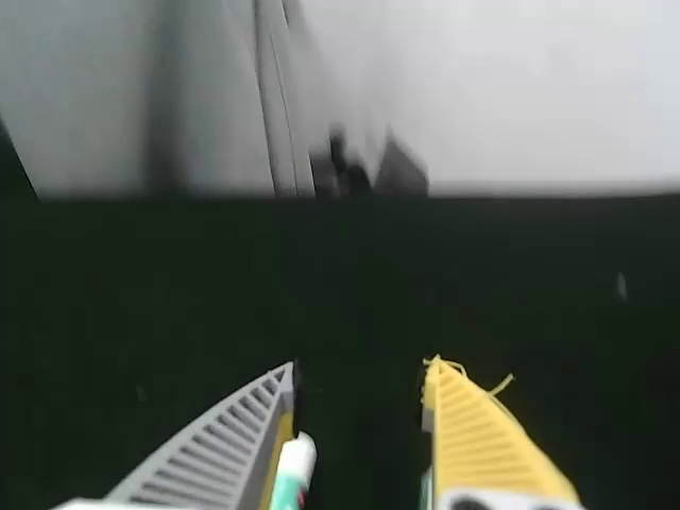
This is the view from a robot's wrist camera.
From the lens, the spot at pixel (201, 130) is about 616 mm away.
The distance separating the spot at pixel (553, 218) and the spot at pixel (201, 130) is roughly 426 mm.
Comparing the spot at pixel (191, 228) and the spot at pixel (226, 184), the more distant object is the spot at pixel (226, 184).
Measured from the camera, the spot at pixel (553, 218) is 487 mm away.
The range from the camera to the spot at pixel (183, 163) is 630 mm.
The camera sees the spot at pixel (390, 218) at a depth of 447 mm.
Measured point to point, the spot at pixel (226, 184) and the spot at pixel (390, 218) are 307 mm apart.
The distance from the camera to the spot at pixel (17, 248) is 373 mm.
